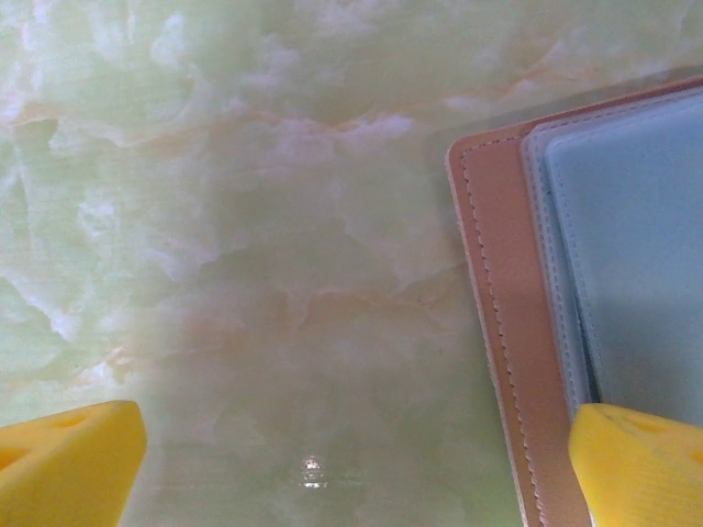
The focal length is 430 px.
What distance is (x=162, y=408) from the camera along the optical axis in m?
0.119

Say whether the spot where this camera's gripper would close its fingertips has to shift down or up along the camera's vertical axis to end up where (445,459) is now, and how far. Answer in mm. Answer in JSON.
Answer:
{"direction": "down", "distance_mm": 18}

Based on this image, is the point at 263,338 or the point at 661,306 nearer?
the point at 661,306

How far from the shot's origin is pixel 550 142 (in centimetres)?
8.8

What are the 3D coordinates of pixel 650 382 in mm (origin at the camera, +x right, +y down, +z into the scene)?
(63, 25, 89)

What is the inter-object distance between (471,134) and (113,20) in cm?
10.5

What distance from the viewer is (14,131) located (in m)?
0.128

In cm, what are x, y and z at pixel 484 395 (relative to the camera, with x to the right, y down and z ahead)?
(3.2, 3.2, 10.3)

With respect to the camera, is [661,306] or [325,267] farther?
[325,267]

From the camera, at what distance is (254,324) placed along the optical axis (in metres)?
0.114

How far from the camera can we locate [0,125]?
0.422ft

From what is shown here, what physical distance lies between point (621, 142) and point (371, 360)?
72 millimetres

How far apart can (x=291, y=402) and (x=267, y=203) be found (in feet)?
0.171

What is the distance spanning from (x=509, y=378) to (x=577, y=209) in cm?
4.2

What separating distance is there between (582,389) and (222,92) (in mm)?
116

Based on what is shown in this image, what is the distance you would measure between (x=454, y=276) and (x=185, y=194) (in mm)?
75

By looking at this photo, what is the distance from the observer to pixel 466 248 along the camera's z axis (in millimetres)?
103

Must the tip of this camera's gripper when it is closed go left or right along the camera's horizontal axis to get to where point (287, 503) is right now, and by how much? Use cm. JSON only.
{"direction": "left", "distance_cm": 1.8}

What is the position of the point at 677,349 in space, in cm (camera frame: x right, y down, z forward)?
(6.7, 1.8, 8.7)

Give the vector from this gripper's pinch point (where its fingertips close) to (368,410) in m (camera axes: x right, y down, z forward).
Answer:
(0.003, 0.007, 0.013)

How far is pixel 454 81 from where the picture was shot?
0.104 meters

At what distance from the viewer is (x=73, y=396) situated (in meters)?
0.124

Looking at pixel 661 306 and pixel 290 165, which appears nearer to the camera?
pixel 661 306

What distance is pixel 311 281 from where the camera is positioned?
0.111 metres

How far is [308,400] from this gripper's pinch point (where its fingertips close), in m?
0.021
